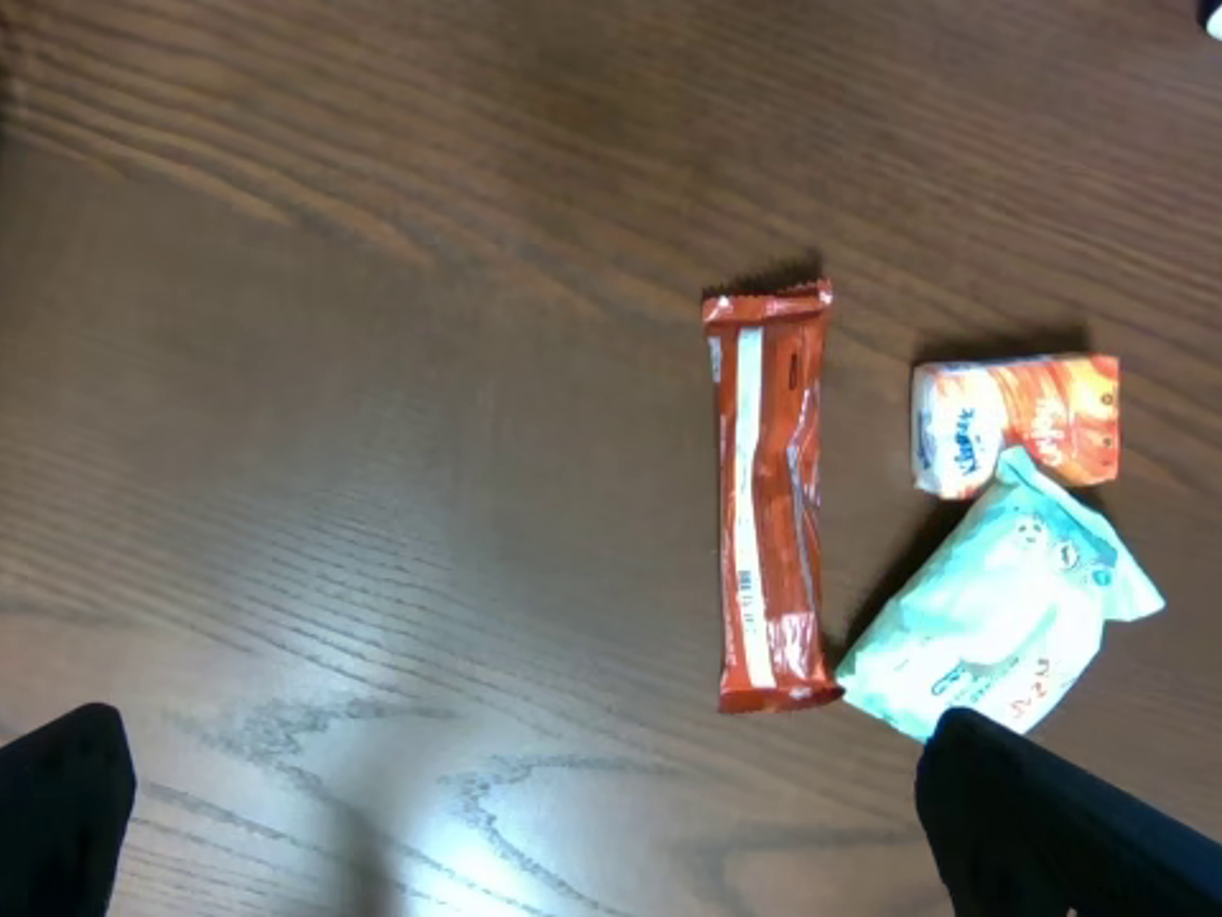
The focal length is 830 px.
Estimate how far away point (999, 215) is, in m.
0.352
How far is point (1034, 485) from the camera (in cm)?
32.1
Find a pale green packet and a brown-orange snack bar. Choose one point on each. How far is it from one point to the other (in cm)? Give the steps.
Pale green packet: at (978, 640), depth ≈ 32.5 cm
Brown-orange snack bar: at (767, 329), depth ≈ 34.3 cm
Gap in the image plane ≈ 14.8 cm
Depth gap = 34.3 - 32.5 = 1.8 cm
Total distance = √(gap in the image plane² + depth gap²) = √(14.8² + 1.8²) = 14.9 cm
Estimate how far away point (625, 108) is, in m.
0.345
